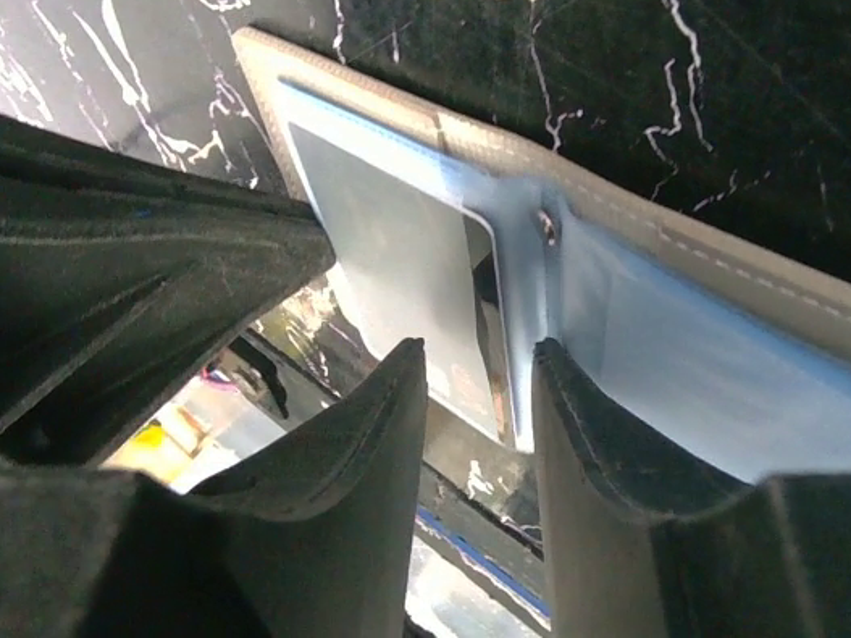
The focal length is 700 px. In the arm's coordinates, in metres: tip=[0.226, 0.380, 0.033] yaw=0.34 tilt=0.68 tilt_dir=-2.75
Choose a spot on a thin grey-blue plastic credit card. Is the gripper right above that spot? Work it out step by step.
Thin grey-blue plastic credit card: pixel (401, 251)
Spot straight below the gripper: (498, 323)
Offset right in the picture ≈ -0.029 m
Offset up in the picture ≈ 0.003 m
Picture right, in the arm's axes = (cos(yaw), sin(yaw)) = (cos(0.34), sin(0.34)) = (0.943, 0.333)
Picture up, in the arm's axes = (-sin(yaw), cos(yaw)) = (-0.333, 0.943)
Move = offset right * picture right + offset up * picture up = -0.029 * (0.943, 0.333) + 0.003 * (-0.333, 0.943) = (-0.028, -0.007) m
New position = tip + move = (0.226, 0.380) + (-0.028, -0.007) = (0.198, 0.373) m
Distance to move = sqrt((-0.028)^2 + (-0.007)^2) = 0.029 m
Lined up (within 0.02 m)? 0.029 >= 0.02, so no
